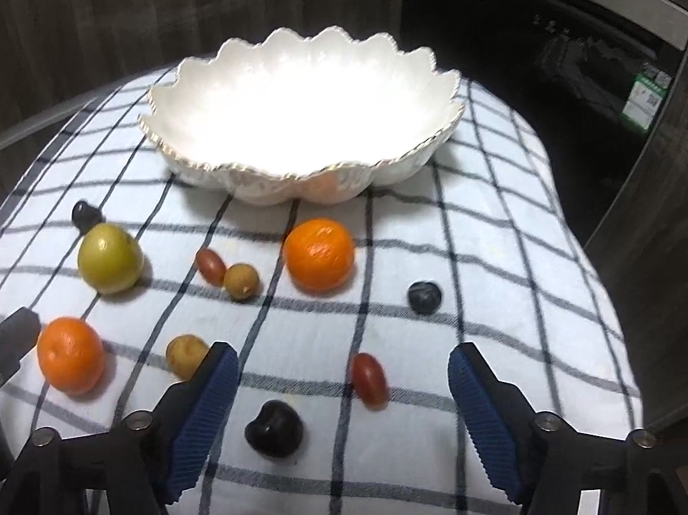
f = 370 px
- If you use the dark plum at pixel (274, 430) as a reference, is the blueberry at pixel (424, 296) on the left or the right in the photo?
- right
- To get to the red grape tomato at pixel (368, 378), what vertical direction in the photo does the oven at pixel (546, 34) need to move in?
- down
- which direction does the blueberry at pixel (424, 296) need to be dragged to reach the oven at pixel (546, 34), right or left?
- right
